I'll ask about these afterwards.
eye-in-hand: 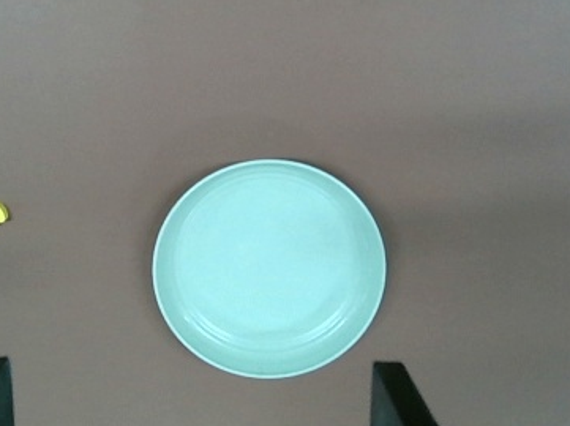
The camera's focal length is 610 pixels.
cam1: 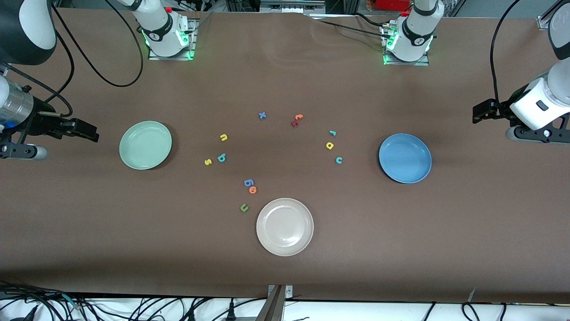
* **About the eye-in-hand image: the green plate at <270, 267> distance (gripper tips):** 38.0 centimeters
